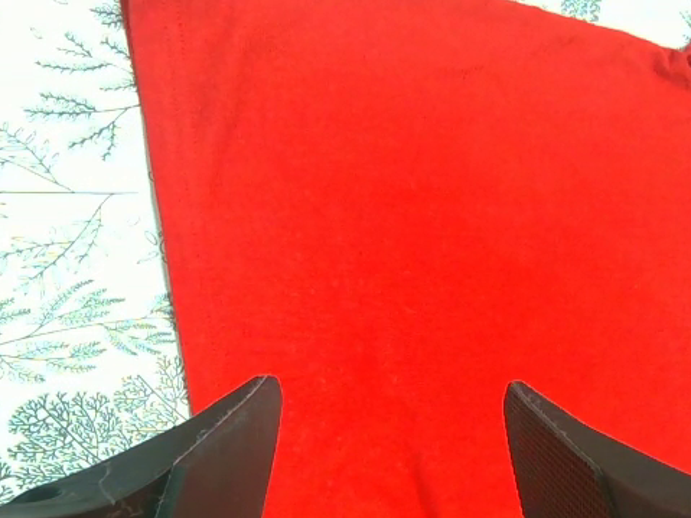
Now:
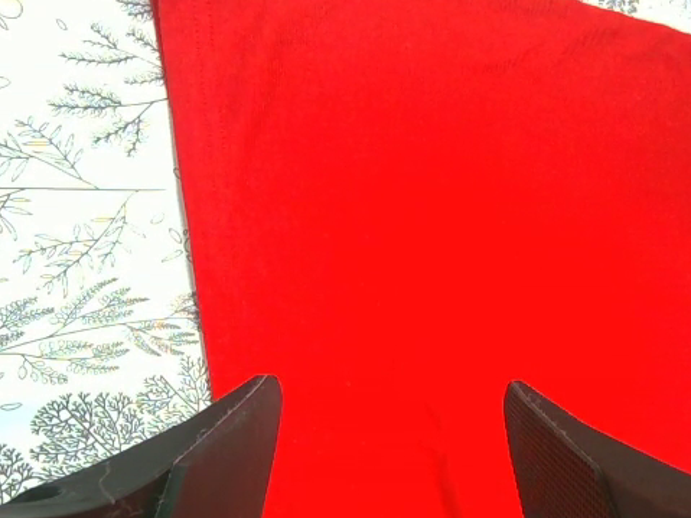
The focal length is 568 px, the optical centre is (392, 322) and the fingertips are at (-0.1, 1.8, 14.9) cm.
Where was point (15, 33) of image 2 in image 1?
out of view
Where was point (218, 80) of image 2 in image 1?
[189, 87]
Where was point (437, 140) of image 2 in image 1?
[407, 144]
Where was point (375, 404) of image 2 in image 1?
[352, 402]
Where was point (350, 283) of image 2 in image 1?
[324, 284]
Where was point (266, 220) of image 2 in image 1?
[240, 222]
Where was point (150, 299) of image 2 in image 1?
[126, 299]
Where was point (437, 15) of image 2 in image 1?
[404, 22]
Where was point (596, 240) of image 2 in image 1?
[564, 240]
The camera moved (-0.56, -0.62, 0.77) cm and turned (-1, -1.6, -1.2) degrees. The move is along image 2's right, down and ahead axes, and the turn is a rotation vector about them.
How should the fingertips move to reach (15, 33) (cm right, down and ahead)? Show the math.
Same point in image 1: out of view, so can't triangulate
Depth by eye ~ 20.2 cm
Right of the camera ~ -13.6 cm
Down from the camera ~ -10.4 cm
From the fingertips = (right, down, depth) - fingertips = (-13.6, -10.4, 20.2) - (-0.1, 1.8, 14.9) = (-13.5, -12.2, 5.3) cm
Between the fingers? no
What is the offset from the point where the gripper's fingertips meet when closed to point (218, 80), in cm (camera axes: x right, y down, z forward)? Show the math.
Same point in image 1: (189, 87)
Lens distortion: small
Without the rotation = (189, 87) rotated by (1, 1.6, 1.2) degrees = (210, 74)
Parallax in x = 210 - 218 = -8 px, too small to triangulate
Depth by eye ~ 23.7 cm
Right of the camera = (x - centre x) * depth / focal length = (218 - 392) * 23.7 / 568 = -7.3 cm
Down from the camera = (y - centre y) * depth / focal length = (80 - 322) * 23.7 / 568 = -10.1 cm
From the fingertips = (right, down, depth) - fingertips = (-7.3, -10.1, 23.7) - (-0.1, 1.8, 14.9) = (-7.2, -11.9, 8.8) cm
Between the fingers? no
